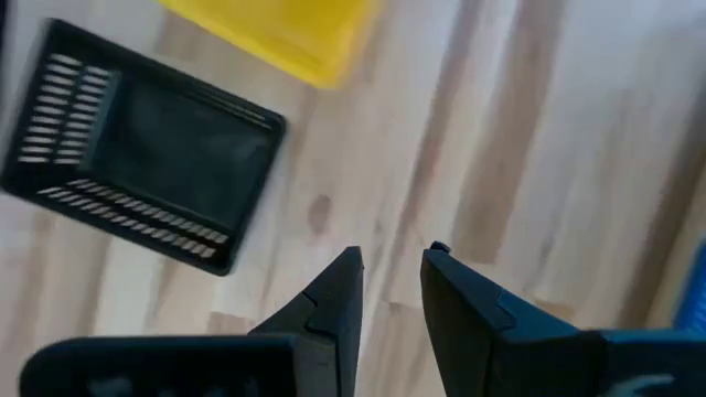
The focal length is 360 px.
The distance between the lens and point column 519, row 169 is 28 centimetres.
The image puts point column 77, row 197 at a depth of 24 centimetres.
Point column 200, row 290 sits 29 centimetres from the camera.
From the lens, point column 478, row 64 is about 27 centimetres away.
